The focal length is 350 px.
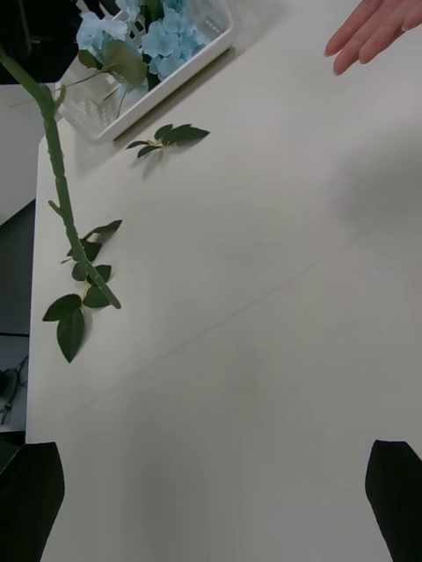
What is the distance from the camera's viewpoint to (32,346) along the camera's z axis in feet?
1.73

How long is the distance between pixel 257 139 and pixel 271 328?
290 millimetres

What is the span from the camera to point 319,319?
31.8cm

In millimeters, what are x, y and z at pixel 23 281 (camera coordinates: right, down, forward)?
(-1196, -5, 2242)

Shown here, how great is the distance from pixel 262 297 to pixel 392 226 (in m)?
0.14

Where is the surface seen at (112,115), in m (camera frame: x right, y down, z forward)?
(-0.209, -0.373, 0.767)

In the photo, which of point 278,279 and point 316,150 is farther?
point 316,150

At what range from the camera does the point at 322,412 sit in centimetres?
28.0

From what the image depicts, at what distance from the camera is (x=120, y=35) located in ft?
2.09

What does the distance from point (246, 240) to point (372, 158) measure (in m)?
0.16

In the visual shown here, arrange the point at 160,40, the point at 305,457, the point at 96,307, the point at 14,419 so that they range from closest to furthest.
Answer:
the point at 305,457
the point at 96,307
the point at 160,40
the point at 14,419

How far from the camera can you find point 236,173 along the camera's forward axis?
0.47 metres

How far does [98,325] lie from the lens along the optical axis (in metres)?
0.47

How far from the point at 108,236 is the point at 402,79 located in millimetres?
453

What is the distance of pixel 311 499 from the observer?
0.839ft

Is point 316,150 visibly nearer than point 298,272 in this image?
No

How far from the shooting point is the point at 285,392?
0.993ft

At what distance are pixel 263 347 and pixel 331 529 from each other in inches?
5.86

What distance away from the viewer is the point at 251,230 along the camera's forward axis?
0.41 metres

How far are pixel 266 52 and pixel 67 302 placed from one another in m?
0.53

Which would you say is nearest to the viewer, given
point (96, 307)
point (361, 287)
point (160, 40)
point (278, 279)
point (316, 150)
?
point (361, 287)

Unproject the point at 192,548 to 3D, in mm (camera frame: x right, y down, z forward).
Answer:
(-11, 220, 281)

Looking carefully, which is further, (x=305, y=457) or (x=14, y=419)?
(x=14, y=419)
